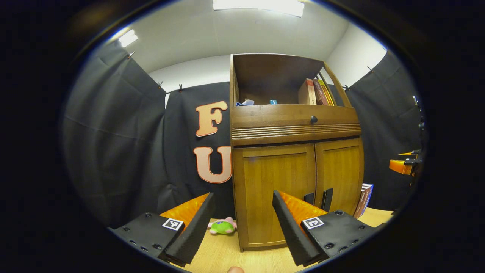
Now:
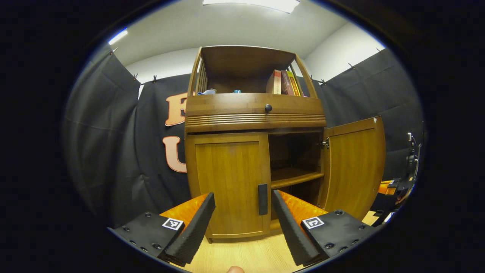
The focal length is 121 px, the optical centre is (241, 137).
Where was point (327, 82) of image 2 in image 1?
[350, 88]
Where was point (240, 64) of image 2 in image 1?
[270, 73]
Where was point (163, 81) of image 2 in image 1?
[190, 90]
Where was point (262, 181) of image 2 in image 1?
[308, 191]
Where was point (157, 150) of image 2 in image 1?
[187, 160]
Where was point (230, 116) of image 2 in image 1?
[278, 128]
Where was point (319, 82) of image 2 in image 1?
[344, 88]
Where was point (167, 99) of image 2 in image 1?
[197, 109]
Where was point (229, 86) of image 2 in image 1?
[261, 96]
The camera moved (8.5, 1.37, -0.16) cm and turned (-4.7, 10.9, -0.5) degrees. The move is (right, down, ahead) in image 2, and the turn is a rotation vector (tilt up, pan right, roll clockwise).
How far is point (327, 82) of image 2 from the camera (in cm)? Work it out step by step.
Same point in image 1: (350, 88)
Lens distortion: too large to triangulate
Estimated depth ~ 100.8 cm
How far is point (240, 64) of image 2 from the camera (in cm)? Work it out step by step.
Same point in image 1: (270, 73)
Lens distortion: too large to triangulate
Estimated depth ~ 70.4 cm
